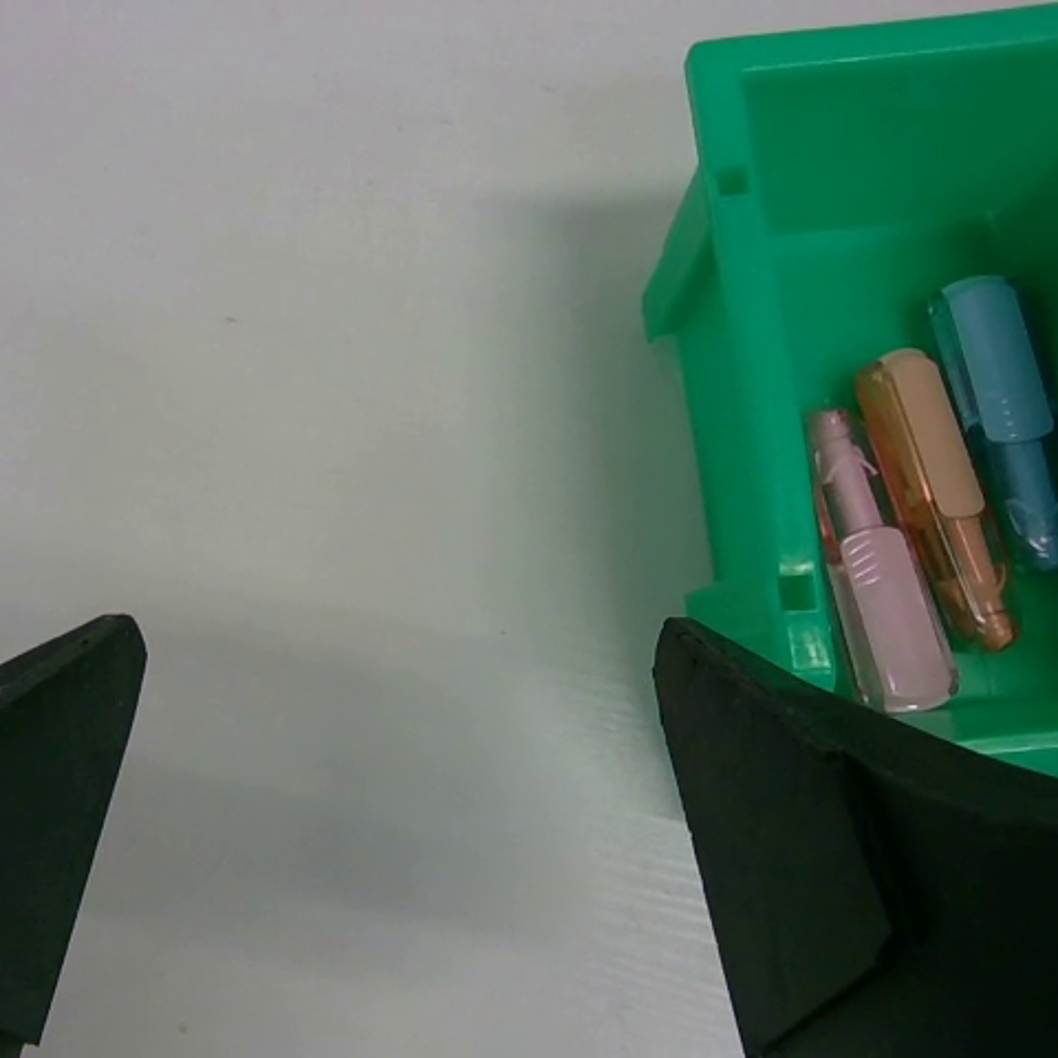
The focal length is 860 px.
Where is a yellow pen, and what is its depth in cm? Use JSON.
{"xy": [913, 430], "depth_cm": 23.1}
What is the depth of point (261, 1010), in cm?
23.0
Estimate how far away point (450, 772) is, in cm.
23.9
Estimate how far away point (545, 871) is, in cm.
23.2
